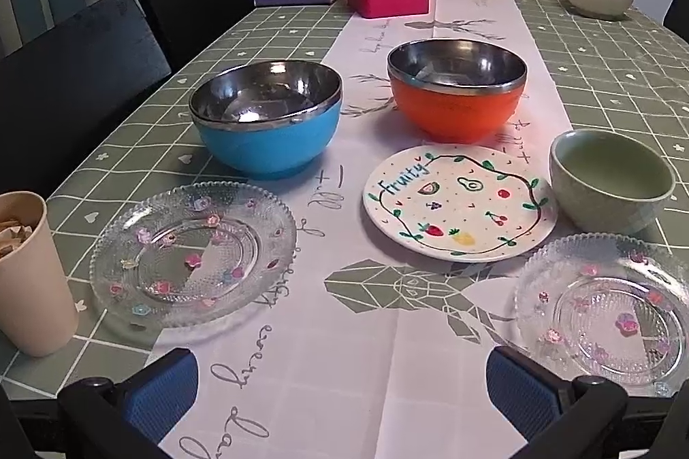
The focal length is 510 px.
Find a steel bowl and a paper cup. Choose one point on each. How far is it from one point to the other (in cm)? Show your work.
Steel bowl: pixel (261, 130), depth ≈ 36.6 cm
Paper cup: pixel (23, 290), depth ≈ 25.0 cm
Gap in the image plane ≈ 16.4 cm
Depth gap = 36.6 - 25.0 = 11.6 cm
Straight-line distance = √(gap in the image plane² + depth gap²) = √(16.4² + 11.6²) = 20.1 cm
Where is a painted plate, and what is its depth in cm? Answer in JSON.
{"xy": [469, 204], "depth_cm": 37.8}
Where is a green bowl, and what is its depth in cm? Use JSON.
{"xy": [617, 164], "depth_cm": 36.5}
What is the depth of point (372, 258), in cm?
34.7
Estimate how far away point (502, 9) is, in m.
0.837
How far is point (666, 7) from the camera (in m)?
0.964
